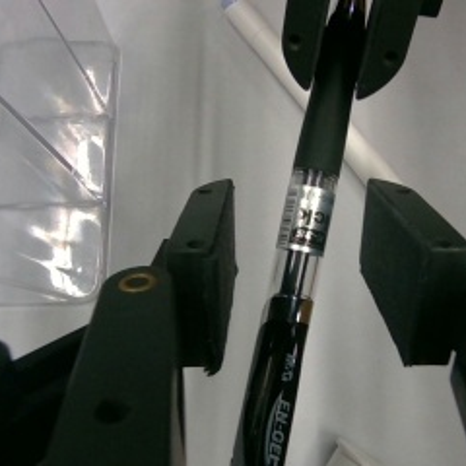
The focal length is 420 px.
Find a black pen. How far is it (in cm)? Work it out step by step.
Location: (265, 426)
Endpoints: (280, 229), (326, 238)
Size in the image = √((326 − 280)² + (238 − 229)²) = 47 px
True size ≈ 1.1 cm
Distance = focal length × true size / size in the image = 420 × 1.1 / 47 = 9.8 cm
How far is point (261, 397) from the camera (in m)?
0.09
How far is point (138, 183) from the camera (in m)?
0.19
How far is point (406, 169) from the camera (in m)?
0.19
